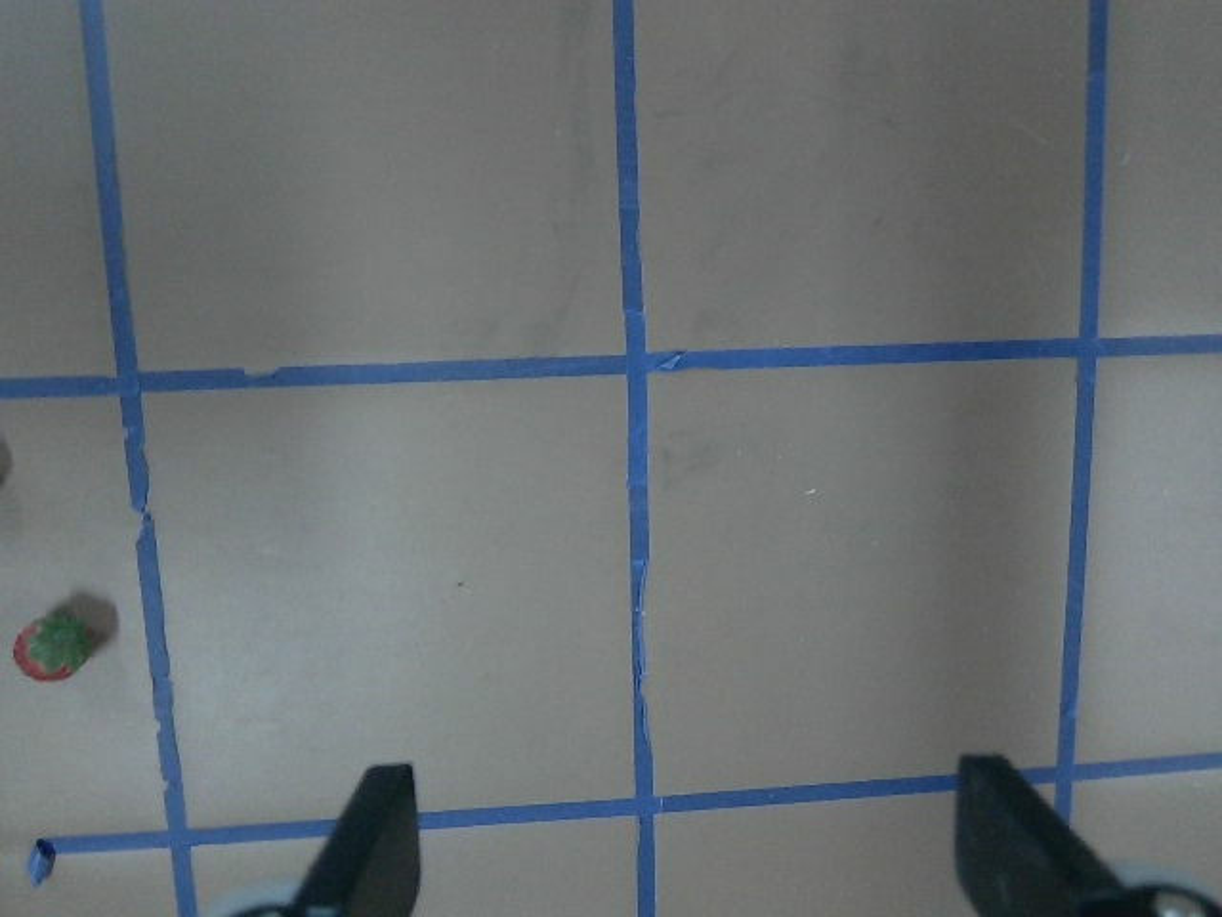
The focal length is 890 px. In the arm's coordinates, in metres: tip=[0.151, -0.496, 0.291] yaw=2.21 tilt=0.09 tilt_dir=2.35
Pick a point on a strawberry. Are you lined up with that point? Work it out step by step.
Strawberry: pixel (52, 648)
Where the gripper would land: (594, 522)
Gap right in the picture ≈ -0.254 m
Gap up in the picture ≈ -0.045 m
Picture right, in the arm's axes = (cos(yaw), sin(yaw)) = (cos(2.21), sin(2.21)) = (-0.597, 0.803)
Picture up, in the arm's axes = (-sin(yaw), cos(yaw)) = (-0.803, -0.597)
Move = gap right × picture right + gap up × picture up = -0.254 × (-0.597, 0.803) + (-0.045) × (-0.803, -0.597) = (0.188, -0.177) m
New position = tip + move = (0.151, -0.496) + (0.188, -0.177) = (0.339, -0.673) m
Length of the move = √(0.188² + (-0.177)²) = 0.258 m
Lined up (within 0.02 m)? 0.258 ≥ 0.02, so no
